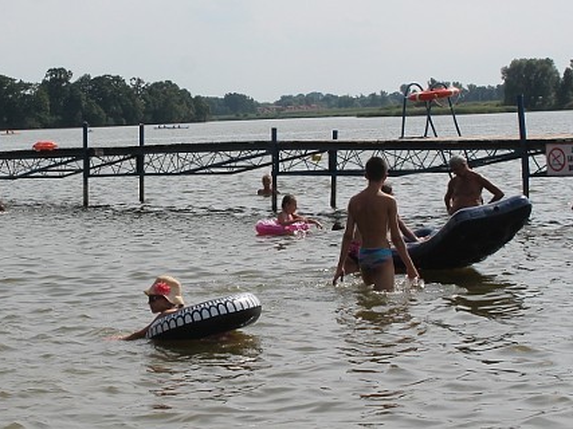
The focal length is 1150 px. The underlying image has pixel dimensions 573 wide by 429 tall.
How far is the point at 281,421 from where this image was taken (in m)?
8.91

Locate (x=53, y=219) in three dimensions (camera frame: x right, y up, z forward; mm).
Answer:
(-6302, -127, 30707)

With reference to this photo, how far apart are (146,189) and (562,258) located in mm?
29139

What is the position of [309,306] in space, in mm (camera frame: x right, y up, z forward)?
(278, -1125, 14060)

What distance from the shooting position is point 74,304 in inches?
591

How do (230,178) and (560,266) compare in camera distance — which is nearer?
(560,266)

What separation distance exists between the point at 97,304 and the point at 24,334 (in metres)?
2.21

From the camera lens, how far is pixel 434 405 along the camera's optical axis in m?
9.22

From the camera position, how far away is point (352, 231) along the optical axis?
44.1 feet

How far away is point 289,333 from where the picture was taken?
12359 mm

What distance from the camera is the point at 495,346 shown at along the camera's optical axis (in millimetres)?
11445

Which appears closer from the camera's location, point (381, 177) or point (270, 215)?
point (381, 177)

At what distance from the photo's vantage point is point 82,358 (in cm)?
1143

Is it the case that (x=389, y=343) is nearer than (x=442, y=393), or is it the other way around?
(x=442, y=393)

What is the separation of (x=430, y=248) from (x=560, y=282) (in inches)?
71.8

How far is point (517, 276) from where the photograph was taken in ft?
54.7

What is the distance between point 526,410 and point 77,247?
1528 centimetres

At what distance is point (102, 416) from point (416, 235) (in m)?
8.85

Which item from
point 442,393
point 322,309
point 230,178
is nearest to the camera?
point 442,393

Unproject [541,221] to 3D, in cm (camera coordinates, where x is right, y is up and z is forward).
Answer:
(580, -17, 2639)

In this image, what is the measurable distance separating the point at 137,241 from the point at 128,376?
13524 mm

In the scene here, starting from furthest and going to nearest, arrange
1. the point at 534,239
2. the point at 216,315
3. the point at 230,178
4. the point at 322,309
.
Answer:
the point at 230,178
the point at 534,239
the point at 322,309
the point at 216,315

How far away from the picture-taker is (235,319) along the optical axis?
11481 mm
